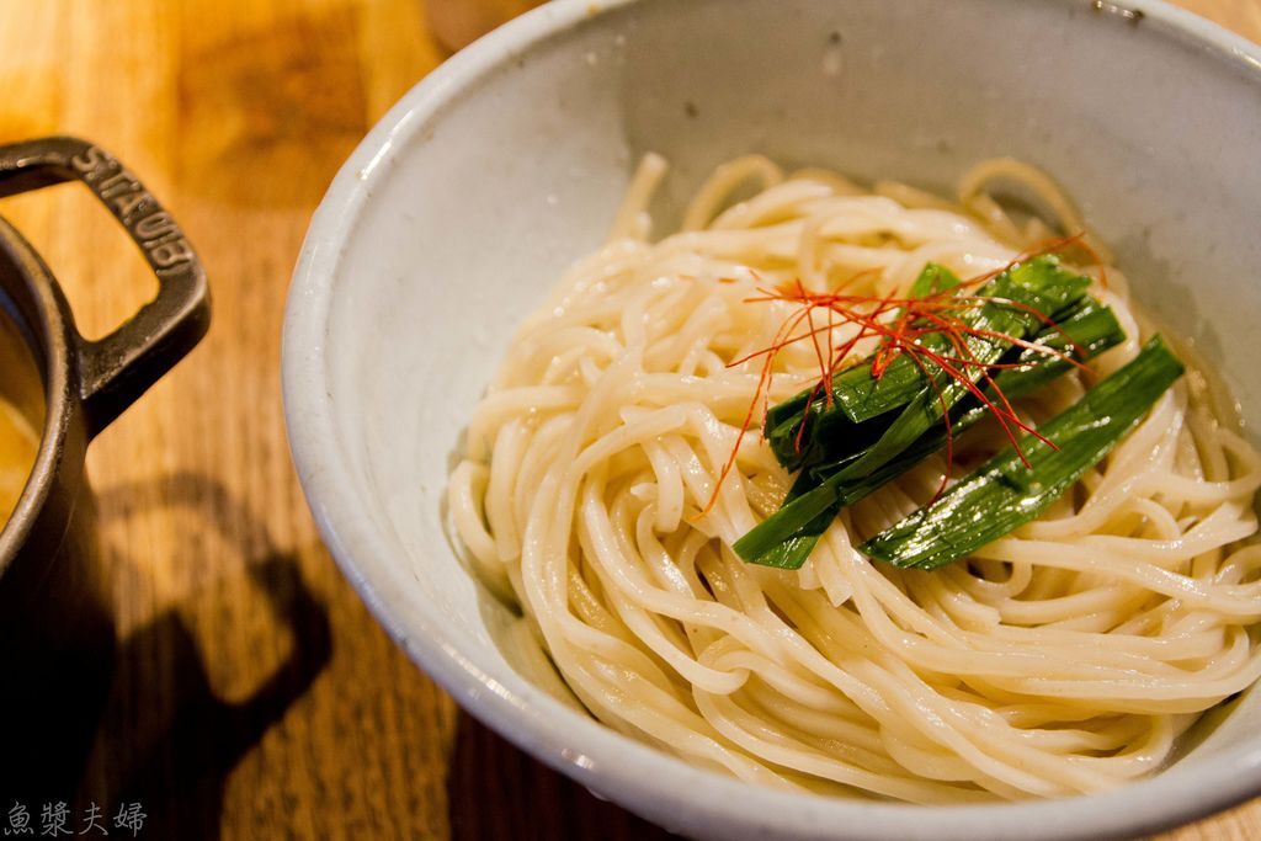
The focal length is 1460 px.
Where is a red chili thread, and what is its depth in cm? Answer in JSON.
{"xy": [905, 342], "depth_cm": 22.4}
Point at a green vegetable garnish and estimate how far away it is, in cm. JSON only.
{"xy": [969, 411], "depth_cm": 22.5}
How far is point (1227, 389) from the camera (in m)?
0.24
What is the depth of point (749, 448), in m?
0.22
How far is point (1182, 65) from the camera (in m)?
0.23
